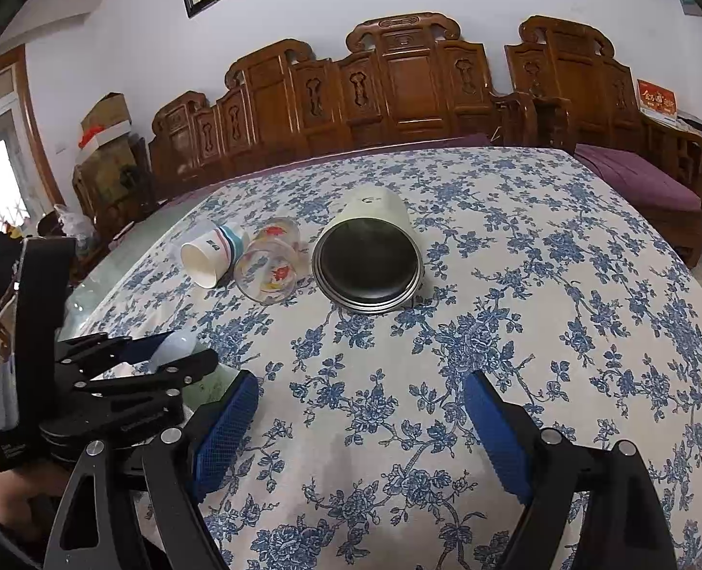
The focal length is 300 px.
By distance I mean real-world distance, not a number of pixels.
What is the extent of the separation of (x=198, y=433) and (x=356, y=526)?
0.390ft

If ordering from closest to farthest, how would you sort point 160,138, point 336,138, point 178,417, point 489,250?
1. point 178,417
2. point 489,250
3. point 336,138
4. point 160,138

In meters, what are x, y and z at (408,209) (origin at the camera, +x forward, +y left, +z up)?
(0.418, -0.084, 0.111)

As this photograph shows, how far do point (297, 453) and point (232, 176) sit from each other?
168.5cm

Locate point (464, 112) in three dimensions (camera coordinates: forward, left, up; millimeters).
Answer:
(1079, -490, 765)

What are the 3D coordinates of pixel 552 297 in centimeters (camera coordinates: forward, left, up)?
(22.6, -18.4, -1.0)

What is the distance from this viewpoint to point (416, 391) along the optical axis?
195mm

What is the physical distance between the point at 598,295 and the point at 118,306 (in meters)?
0.69

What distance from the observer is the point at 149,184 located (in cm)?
168.8

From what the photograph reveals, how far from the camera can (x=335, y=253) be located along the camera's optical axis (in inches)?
10.09

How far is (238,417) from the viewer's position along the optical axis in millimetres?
97

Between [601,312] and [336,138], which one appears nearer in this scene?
[601,312]

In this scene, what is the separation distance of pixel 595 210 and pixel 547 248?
16.3cm

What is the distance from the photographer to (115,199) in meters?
1.43

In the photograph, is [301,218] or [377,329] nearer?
[377,329]

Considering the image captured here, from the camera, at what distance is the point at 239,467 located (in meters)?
0.17

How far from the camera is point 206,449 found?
7.0 centimetres

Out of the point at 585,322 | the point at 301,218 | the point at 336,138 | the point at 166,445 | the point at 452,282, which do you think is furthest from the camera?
the point at 336,138

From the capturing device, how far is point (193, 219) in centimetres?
67.0

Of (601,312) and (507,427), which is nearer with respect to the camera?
(507,427)

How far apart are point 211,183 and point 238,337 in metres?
1.66

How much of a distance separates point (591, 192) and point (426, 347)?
42.8 cm

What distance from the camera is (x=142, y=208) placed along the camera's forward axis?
5.309ft
